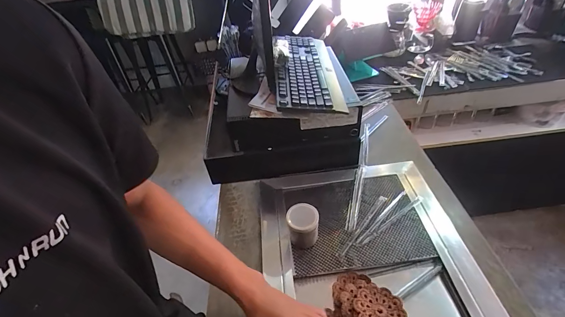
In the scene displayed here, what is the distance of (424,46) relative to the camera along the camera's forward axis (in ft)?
4.584

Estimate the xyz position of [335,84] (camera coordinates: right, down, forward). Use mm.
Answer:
(141, -196, 769)

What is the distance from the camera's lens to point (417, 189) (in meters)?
0.758

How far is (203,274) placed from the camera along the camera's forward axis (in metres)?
0.433

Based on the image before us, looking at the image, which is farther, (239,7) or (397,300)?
(239,7)

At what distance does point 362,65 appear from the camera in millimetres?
1274

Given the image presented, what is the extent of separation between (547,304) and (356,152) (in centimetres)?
139.3

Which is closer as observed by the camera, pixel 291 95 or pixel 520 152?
pixel 291 95

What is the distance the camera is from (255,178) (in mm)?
842

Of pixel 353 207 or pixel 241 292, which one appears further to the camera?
pixel 353 207

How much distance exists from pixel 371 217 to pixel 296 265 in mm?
213

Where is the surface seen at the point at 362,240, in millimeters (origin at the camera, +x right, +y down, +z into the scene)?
(176, 183, 648)

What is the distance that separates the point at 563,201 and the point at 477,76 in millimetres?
1160

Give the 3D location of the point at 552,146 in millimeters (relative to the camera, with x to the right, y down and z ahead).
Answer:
(1306, -58, 1418)

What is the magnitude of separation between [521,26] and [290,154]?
1.463m

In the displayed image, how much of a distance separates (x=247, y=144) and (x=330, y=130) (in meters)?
0.222

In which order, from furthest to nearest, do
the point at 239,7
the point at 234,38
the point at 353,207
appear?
the point at 239,7 > the point at 234,38 > the point at 353,207

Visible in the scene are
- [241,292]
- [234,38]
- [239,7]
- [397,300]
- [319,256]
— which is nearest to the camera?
[241,292]

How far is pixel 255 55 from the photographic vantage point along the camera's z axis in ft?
2.842

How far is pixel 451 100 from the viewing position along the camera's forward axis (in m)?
1.119

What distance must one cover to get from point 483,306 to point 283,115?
0.548m

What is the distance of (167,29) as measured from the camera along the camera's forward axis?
8.168 feet

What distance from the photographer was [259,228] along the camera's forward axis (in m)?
0.709
